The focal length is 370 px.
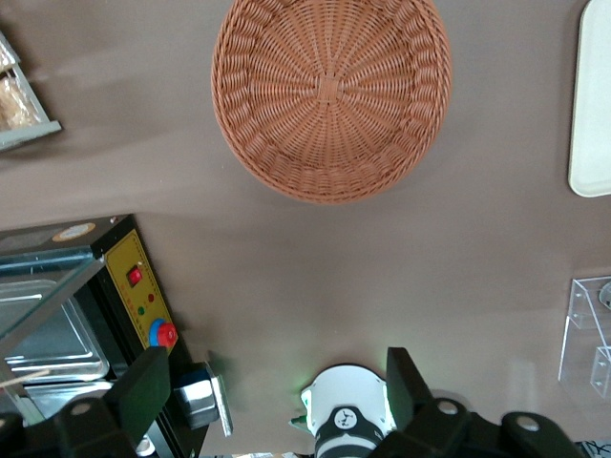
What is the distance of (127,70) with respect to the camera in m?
0.510

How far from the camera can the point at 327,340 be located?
69.6 centimetres

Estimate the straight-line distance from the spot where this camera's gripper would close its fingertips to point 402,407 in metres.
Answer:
0.060

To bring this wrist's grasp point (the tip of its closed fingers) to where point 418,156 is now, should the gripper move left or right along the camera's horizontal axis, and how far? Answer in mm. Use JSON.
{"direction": "right", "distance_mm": 154}

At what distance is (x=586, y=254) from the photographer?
1.906ft

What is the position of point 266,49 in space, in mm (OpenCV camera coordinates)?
(-53, -239, 476)

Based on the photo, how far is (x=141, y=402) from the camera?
12.4cm

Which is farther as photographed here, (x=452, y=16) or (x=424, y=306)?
(x=424, y=306)

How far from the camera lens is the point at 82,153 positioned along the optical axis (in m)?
0.568

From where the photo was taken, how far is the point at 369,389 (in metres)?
0.669

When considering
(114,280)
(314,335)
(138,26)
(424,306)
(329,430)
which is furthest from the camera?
(314,335)

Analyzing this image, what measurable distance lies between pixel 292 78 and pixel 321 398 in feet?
1.779

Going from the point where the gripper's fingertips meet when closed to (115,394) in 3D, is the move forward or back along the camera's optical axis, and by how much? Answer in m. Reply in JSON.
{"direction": "back", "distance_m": 0.050}

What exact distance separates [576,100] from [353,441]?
22.85 inches

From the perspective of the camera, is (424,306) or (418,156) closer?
(418,156)

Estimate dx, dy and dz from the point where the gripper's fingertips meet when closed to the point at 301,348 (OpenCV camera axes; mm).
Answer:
(-1, 168, 545)

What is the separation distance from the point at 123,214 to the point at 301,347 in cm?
39.6

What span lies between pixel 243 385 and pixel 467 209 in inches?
21.74

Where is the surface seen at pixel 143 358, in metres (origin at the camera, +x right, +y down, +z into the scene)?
(-0.060, 0.045, 0.134)

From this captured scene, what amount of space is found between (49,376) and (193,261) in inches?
12.15

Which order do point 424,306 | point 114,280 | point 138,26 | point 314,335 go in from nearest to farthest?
point 138,26, point 114,280, point 424,306, point 314,335

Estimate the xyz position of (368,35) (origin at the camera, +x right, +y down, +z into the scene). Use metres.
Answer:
(0.076, -0.247, 0.459)

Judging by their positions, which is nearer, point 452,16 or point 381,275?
point 452,16

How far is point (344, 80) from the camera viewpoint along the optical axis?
484mm

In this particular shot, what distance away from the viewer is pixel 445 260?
603 millimetres

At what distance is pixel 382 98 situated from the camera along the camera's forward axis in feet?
1.611

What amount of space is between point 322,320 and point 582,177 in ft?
1.518
